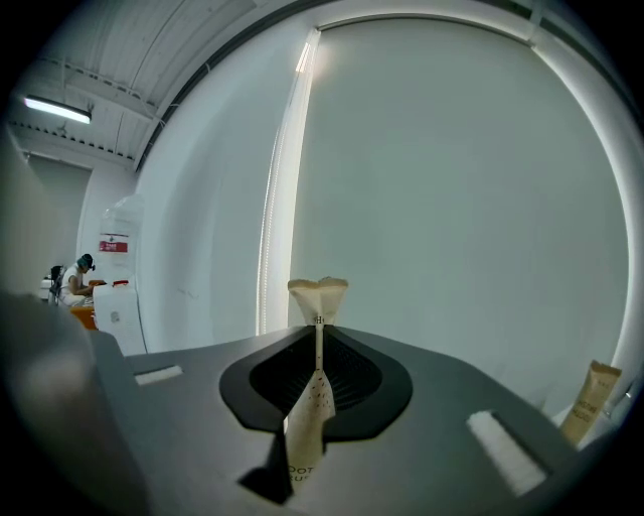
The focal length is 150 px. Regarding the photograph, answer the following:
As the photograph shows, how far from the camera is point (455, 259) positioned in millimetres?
214

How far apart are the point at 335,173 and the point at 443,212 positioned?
22.4 cm

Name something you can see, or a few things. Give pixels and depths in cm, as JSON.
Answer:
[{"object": "beige toothbrush", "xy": [318, 302], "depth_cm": 11.1}]

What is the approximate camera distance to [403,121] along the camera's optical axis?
0.836 ft

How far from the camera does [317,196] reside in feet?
1.024

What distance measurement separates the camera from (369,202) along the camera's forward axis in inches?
10.75

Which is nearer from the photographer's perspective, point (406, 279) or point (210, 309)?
point (210, 309)

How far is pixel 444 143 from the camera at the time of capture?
223 mm

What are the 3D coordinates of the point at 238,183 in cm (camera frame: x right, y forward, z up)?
(-14.3, 22.7, 11.8)

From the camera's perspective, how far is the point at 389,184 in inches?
10.29

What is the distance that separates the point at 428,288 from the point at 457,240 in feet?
0.328

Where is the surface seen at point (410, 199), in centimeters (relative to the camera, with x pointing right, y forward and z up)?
(15.9, 24.7, 9.9)

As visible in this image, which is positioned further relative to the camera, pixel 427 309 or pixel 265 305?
pixel 265 305

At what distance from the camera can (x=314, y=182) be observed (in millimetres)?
317

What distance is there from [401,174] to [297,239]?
0.248m

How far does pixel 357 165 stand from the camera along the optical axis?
286mm

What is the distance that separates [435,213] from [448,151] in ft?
0.477
